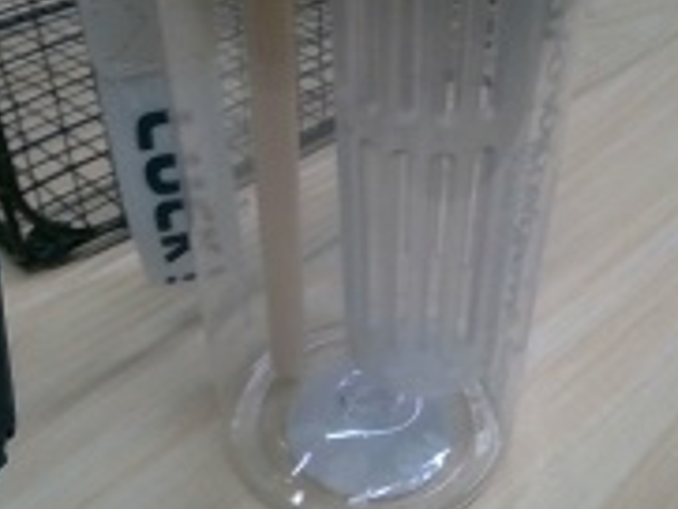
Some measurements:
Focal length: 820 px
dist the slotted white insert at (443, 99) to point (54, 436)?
141 millimetres
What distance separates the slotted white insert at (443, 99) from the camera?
121 millimetres
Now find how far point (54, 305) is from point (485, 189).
161 millimetres
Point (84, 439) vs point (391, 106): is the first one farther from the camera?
yes
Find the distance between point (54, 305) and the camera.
248 millimetres
